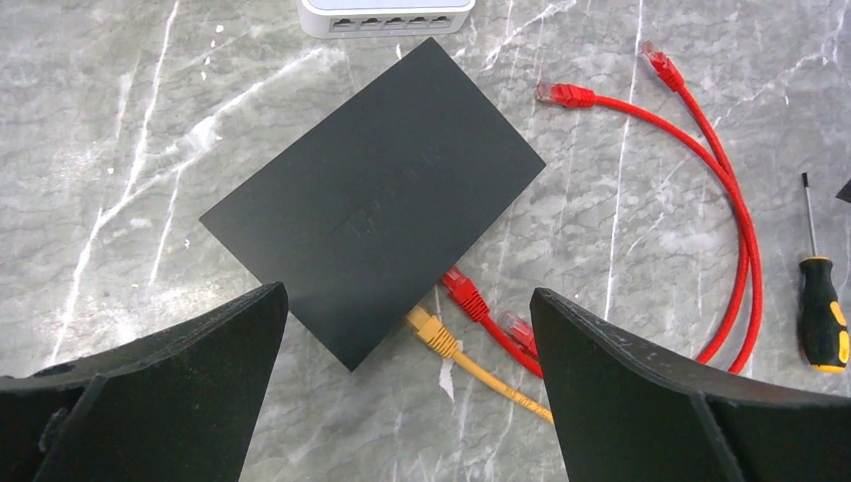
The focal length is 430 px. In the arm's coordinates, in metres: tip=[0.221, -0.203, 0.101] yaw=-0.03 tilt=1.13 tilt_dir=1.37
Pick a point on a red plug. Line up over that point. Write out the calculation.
Red plug: pixel (464, 294)
Where the gripper would land: (368, 306)
Offset right in the picture ~ 0.053 m
Offset up in the picture ~ 0.009 m
Picture right, in the arm's axes = (cos(yaw), sin(yaw)) = (cos(-0.03), sin(-0.03)) = (1.000, -0.030)
Picture up, in the arm's axes = (-sin(yaw), cos(yaw)) = (0.030, 1.000)
Move = offset right * picture right + offset up * picture up = 0.053 * (1.000, -0.030) + 0.009 * (0.030, 1.000) = (0.053, 0.007) m
New position = tip + move = (0.221, -0.203) + (0.053, 0.007) = (0.274, -0.196) m
Distance to move = sqrt(0.053**2 + 0.007**2) = 0.053 m
Already lined up (within 0.02 m)? 0.053 >= 0.02, so no
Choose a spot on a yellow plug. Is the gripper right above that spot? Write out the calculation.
Yellow plug: pixel (432, 331)
Where the gripper would land: (368, 306)
Offset right in the picture ~ 0.035 m
Offset up in the picture ~ -0.011 m
Picture right, in the arm's axes = (cos(yaw), sin(yaw)) = (cos(-0.03), sin(-0.03)) = (1.000, -0.030)
Picture up, in the arm's axes = (-sin(yaw), cos(yaw)) = (0.030, 1.000)
Move = offset right * picture right + offset up * picture up = 0.035 * (1.000, -0.030) + (-0.011) * (0.030, 1.000) = (0.035, -0.012) m
New position = tip + move = (0.221, -0.203) + (0.035, -0.012) = (0.256, -0.215) m
Distance to move = sqrt(0.035**2 + (-0.012)**2) = 0.037 m
Lined up (within 0.02 m)? 0.037 >= 0.02, so no
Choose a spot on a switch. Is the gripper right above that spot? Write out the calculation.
Switch: pixel (386, 18)
Where the gripper would land: (368, 306)
Offset right in the picture ~ 0.005 m
Offset up in the picture ~ 0.166 m
Picture right, in the arm's axes = (cos(yaw), sin(yaw)) = (cos(-0.03), sin(-0.03)) = (1.000, -0.030)
Picture up, in the arm's axes = (-sin(yaw), cos(yaw)) = (0.030, 1.000)
Move = offset right * picture right + offset up * picture up = 0.005 * (1.000, -0.030) + 0.166 * (0.030, 1.000) = (0.010, 0.166) m
New position = tip + move = (0.221, -0.203) + (0.010, 0.166) = (0.231, -0.037) m
Distance to move = sqrt(0.010**2 + 0.166**2) = 0.166 m
Lined up (within 0.02 m)? 0.166 >= 0.02, so no
